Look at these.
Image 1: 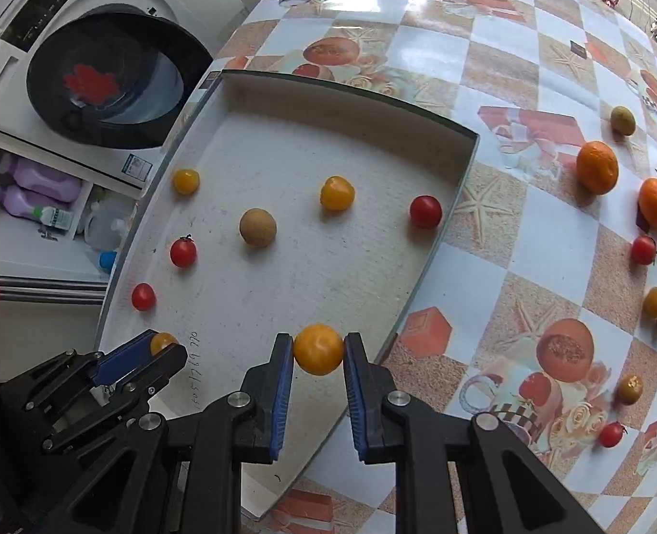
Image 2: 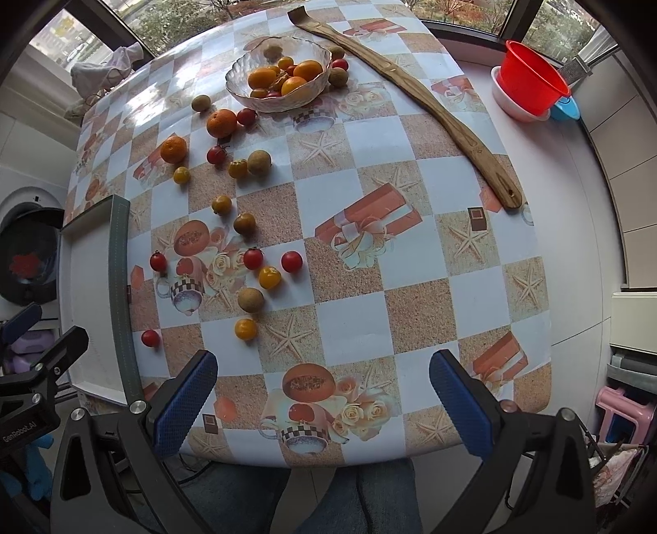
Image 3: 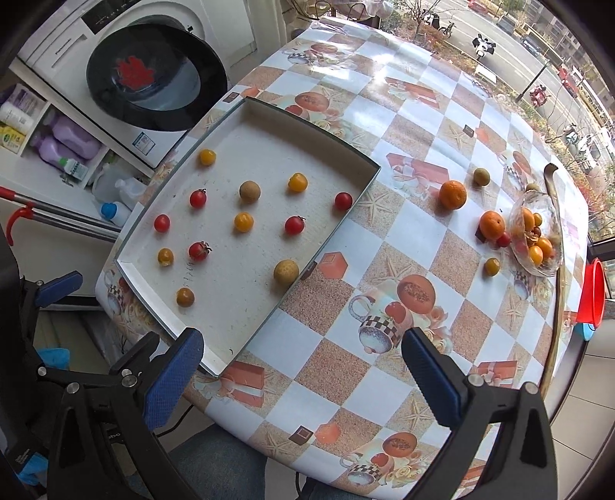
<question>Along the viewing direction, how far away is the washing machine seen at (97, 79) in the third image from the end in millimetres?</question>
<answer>The camera is 349 mm from the washing machine seen at (97, 79) in the third image from the end.</answer>
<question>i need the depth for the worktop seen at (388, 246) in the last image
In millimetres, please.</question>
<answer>255 mm or so.</answer>
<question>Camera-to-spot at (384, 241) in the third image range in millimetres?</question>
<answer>I'd estimate 256 mm.</answer>
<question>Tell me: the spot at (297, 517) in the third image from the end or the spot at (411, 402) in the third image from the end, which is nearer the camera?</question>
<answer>The spot at (411, 402) in the third image from the end is closer to the camera.</answer>
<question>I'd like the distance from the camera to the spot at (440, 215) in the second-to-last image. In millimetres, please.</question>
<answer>The depth is 224 mm.</answer>
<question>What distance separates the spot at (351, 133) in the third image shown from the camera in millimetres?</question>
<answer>276 mm.</answer>
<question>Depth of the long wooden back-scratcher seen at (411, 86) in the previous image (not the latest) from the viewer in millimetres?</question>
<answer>The camera is 221 mm from the long wooden back-scratcher seen at (411, 86) in the previous image (not the latest).</answer>
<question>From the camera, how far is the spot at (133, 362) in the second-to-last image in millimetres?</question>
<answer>253 mm from the camera.</answer>
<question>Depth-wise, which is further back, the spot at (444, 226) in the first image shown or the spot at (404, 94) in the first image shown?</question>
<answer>It's the spot at (404, 94) in the first image shown.</answer>
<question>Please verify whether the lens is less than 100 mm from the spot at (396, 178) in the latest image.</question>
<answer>No.</answer>
